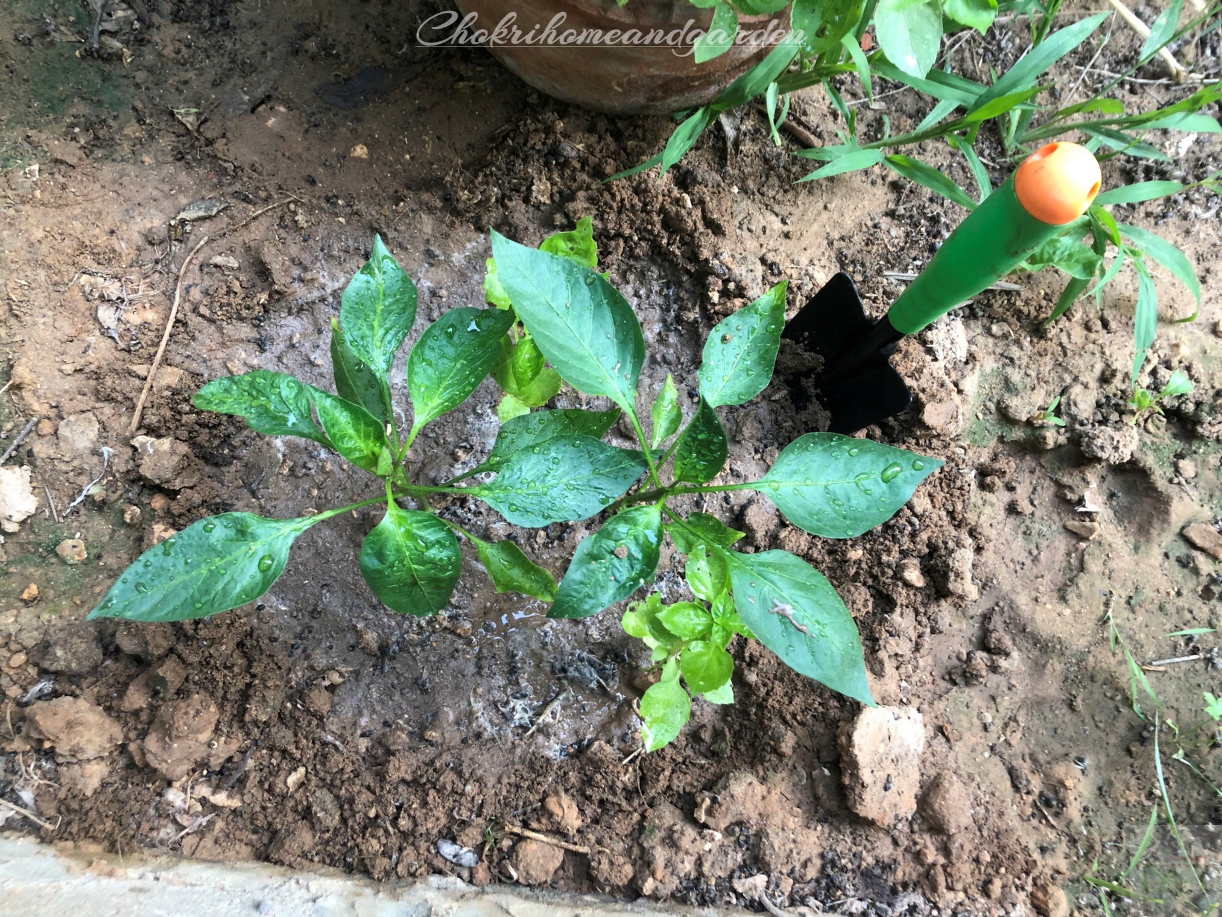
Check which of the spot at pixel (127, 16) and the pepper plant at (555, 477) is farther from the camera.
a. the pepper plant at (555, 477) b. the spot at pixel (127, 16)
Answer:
b
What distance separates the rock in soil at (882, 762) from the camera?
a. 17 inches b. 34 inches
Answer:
a
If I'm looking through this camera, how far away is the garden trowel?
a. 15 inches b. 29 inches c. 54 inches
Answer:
a
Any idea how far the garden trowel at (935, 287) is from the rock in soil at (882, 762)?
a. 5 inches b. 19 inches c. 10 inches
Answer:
c
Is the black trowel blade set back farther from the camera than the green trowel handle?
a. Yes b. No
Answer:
a
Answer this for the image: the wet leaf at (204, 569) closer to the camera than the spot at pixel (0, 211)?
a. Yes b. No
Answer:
a
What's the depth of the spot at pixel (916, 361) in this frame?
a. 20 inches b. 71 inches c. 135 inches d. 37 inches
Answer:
a
